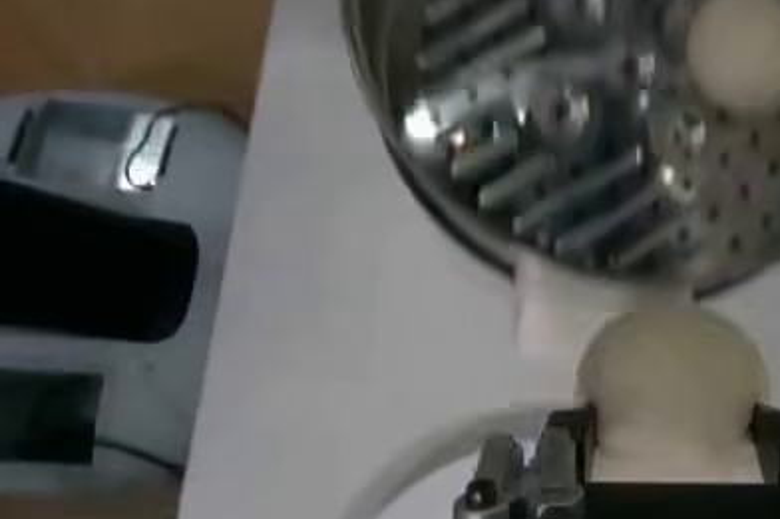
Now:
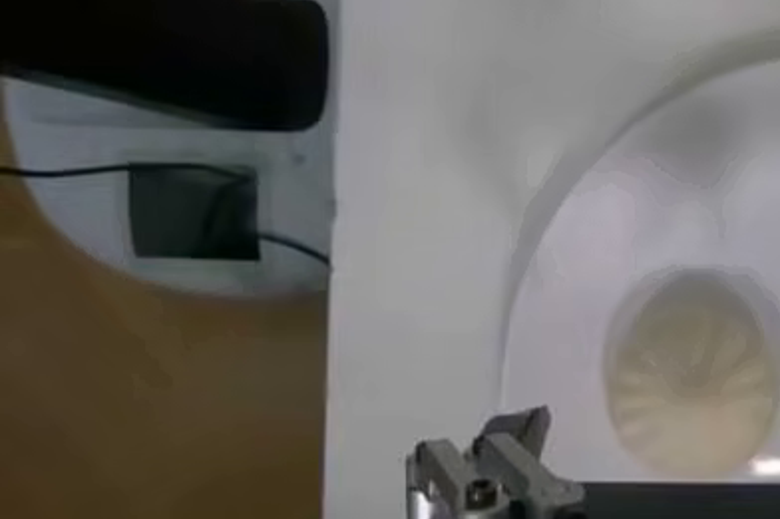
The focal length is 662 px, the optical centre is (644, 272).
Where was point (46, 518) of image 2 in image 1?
out of view
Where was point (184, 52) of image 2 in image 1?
[48, 285]
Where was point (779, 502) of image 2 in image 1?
on the gripper
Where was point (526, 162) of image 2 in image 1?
[331, 498]
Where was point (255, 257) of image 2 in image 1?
[86, 462]
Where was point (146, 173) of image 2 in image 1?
out of view
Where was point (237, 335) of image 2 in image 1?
out of view
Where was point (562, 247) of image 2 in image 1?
out of view
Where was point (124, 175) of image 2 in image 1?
out of view
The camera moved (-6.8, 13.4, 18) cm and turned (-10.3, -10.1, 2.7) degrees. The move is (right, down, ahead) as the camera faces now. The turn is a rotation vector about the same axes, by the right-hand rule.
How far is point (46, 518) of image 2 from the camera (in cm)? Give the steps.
Same point in image 1: out of view, so can't triangulate
Estimated depth ≈ 108.6 cm
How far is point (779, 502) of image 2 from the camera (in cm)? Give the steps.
Same point in image 1: it moves with the camera, so can't triangulate
Estimated depth ≈ 15.9 cm
